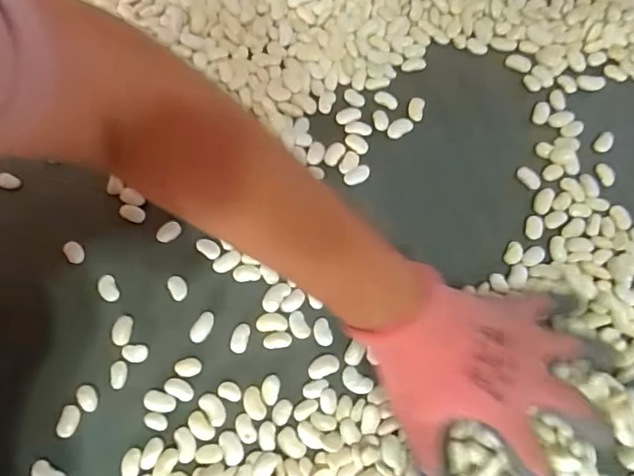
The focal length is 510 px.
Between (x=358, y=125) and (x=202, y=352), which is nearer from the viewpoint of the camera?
(x=202, y=352)

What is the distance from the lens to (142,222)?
1.313 feet

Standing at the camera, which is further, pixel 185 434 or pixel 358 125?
pixel 358 125

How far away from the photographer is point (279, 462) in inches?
13.65

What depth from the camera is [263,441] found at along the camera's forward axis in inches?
13.85

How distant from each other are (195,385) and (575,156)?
351mm

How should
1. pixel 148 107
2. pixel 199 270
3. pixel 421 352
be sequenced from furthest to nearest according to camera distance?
pixel 199 270 → pixel 421 352 → pixel 148 107

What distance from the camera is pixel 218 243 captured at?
393mm

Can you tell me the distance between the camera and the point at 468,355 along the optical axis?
0.305 metres

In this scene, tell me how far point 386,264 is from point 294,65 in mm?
241

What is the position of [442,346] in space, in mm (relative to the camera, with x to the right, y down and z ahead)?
(73, 64, 297)

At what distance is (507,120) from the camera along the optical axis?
0.429 metres

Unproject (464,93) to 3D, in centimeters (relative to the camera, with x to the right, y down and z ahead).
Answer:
(12.8, -12.5, 44.0)

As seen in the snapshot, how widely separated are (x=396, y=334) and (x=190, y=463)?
0.574 feet

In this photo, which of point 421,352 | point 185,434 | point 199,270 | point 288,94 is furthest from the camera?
point 288,94

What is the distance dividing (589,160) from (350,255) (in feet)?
0.852

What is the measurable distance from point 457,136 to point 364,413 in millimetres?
236

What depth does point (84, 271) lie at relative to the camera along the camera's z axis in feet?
1.286

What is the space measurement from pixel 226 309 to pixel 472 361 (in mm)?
180

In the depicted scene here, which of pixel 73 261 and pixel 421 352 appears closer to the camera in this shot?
pixel 421 352

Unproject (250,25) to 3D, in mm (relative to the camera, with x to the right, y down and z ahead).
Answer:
(-60, -191, 454)

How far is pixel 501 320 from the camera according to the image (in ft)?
1.092

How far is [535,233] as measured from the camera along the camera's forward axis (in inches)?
15.76
